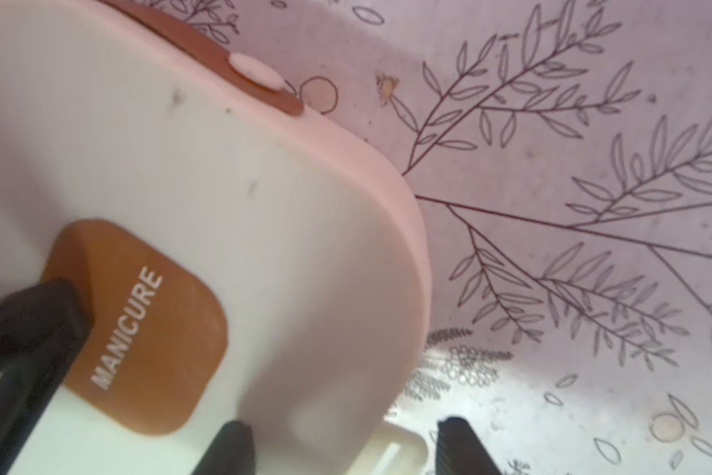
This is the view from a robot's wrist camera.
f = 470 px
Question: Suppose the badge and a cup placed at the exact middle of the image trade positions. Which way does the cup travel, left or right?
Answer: left

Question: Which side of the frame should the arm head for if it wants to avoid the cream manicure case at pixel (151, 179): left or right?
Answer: right

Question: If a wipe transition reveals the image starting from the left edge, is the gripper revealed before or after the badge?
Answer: after

